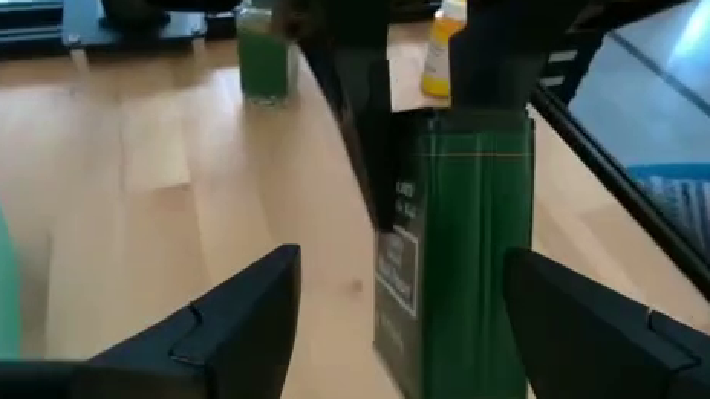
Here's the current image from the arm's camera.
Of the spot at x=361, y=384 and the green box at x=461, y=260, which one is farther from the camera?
the spot at x=361, y=384
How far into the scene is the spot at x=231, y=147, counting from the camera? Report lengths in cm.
39.8 cm
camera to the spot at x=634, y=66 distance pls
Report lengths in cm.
225.0 cm
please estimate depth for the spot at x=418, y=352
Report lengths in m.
0.130 m
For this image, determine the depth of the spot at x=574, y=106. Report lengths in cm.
199.4 cm
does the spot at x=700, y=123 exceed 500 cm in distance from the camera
no
